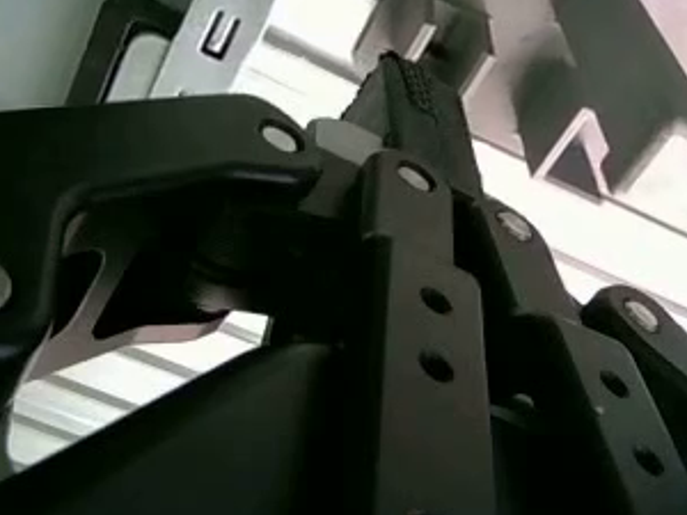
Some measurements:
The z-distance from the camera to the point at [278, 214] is 113 millimetres.
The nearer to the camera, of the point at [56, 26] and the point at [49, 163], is the point at [49, 163].
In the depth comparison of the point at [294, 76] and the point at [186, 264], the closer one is the point at [186, 264].
